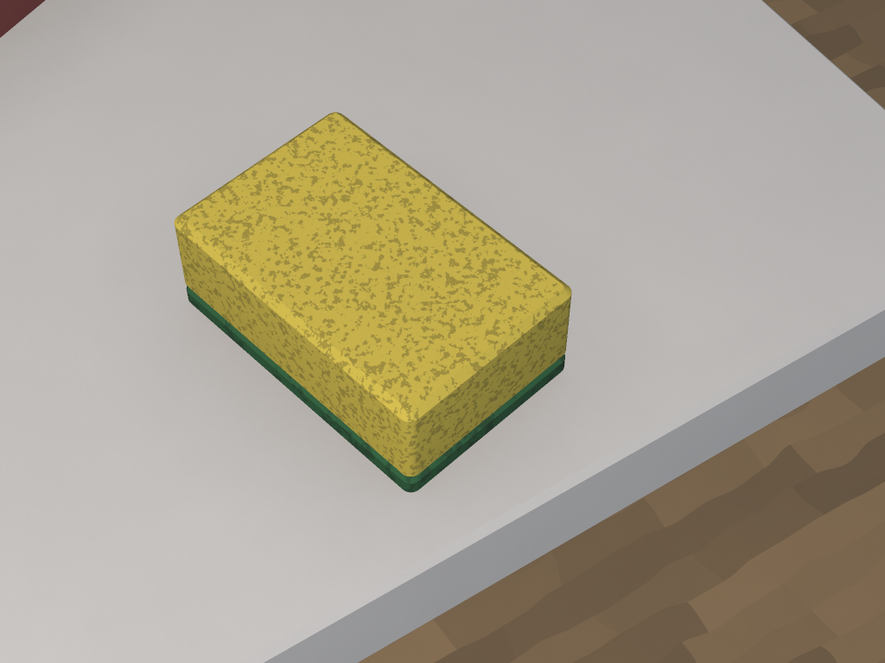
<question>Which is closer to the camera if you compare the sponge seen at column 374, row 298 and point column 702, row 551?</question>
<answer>The sponge seen at column 374, row 298.</answer>
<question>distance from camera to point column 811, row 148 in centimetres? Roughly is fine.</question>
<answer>48 centimeters.</answer>
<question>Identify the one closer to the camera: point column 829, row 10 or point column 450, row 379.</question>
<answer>Point column 450, row 379.</answer>
